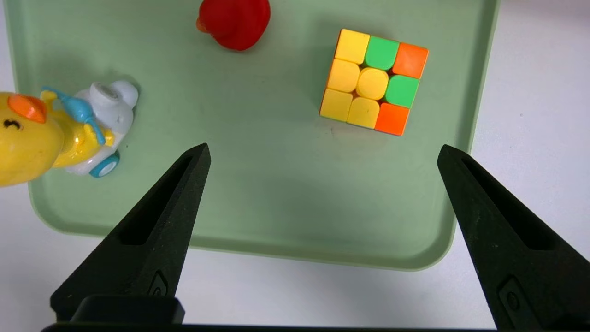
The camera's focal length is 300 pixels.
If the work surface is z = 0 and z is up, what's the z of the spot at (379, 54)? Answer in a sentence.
The spot at (379, 54) is 5.8 centimetres above the work surface.
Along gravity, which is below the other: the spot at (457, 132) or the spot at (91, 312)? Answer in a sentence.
Of the spot at (457, 132) and the spot at (91, 312), the spot at (457, 132) is lower.
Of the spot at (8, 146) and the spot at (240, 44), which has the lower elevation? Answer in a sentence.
The one that's lower is the spot at (240, 44).
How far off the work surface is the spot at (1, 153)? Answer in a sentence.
The spot at (1, 153) is 11.0 centimetres above the work surface.
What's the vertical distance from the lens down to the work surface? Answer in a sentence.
The camera is 25.4 centimetres above the work surface.
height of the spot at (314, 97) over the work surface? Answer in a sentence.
Measured up from the work surface, the spot at (314, 97) is at 0.0 centimetres.
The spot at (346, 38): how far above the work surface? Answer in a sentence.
Relative to the work surface, the height of the spot at (346, 38) is 5.8 centimetres.
